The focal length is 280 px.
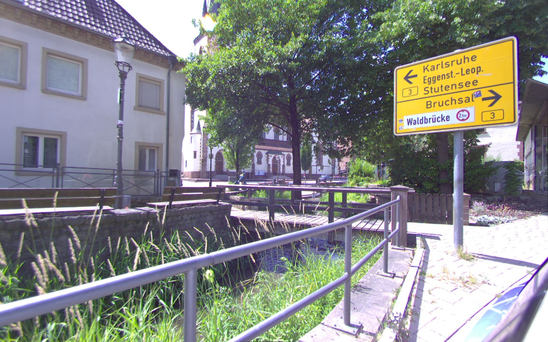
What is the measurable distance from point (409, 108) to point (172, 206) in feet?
17.0

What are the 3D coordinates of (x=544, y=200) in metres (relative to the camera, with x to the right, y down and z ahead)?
(10.32, 1.19, 10.66)

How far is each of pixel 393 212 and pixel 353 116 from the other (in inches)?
418

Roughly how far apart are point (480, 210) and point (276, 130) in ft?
41.9

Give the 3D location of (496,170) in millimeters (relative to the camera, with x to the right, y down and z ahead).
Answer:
(10379, 103, 12983)

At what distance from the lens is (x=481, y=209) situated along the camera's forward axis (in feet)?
28.8

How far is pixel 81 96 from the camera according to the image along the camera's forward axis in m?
10.9

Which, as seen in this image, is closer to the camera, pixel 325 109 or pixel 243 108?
pixel 243 108

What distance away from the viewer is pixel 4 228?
13.6ft

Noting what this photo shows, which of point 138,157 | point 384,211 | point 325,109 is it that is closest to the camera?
point 384,211

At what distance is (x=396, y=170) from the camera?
16402 mm

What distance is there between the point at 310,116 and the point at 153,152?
28.7ft

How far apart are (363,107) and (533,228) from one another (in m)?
10.6

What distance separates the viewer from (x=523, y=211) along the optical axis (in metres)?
8.37

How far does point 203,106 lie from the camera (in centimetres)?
1499

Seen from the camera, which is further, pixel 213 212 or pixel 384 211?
pixel 213 212

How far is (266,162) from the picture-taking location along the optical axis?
6363 cm

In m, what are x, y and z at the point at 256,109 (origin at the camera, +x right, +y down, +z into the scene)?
(-0.76, -3.21, 16.04)

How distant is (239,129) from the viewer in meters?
12.9

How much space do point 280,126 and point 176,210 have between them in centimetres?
1089

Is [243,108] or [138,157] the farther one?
[138,157]

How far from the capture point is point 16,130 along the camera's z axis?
9601 mm

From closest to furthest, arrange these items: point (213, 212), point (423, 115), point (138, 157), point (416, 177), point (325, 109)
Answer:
point (423, 115) → point (213, 212) → point (138, 157) → point (416, 177) → point (325, 109)
